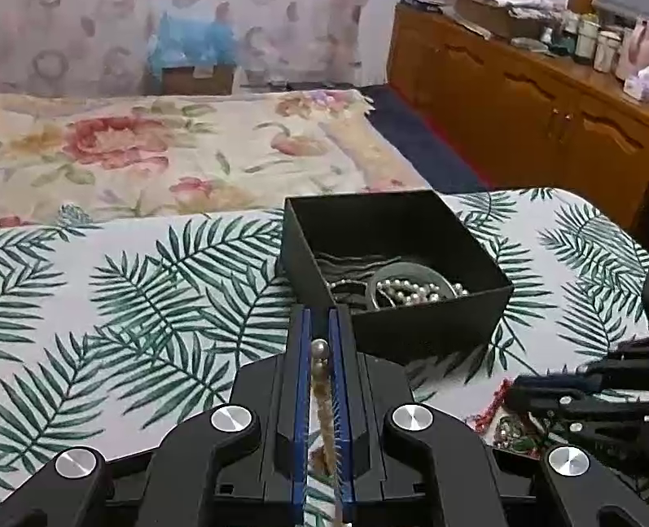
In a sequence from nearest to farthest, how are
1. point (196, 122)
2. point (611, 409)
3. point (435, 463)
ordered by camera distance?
point (435, 463)
point (611, 409)
point (196, 122)

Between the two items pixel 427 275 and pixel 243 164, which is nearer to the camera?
pixel 427 275

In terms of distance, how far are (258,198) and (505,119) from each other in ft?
3.748

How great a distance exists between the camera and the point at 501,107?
1719 millimetres

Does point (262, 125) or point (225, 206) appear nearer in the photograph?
point (225, 206)

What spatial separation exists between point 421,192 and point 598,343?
0.196 m

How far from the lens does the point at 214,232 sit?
0.411 meters

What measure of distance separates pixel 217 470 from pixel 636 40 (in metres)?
1.819

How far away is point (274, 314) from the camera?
353mm

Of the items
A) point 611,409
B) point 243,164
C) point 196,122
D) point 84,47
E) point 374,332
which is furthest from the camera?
point 84,47

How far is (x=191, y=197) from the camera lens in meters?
0.965

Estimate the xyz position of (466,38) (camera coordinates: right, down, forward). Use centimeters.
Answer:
(57.6, -88.7, 180.7)

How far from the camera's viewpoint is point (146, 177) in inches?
39.85

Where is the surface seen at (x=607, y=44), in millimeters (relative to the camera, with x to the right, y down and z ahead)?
(1045, -765, 1492)

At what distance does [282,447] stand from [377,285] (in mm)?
286

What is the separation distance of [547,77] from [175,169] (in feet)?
4.070

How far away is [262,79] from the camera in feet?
7.028

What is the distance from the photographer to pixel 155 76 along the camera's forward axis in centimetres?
183.1

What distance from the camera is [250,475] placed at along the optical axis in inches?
2.81

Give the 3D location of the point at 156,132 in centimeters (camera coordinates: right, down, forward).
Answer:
(-42.7, -32.5, 119.0)

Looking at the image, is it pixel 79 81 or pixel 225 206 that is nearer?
pixel 225 206

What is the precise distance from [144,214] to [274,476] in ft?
2.930

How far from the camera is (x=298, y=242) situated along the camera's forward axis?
347mm
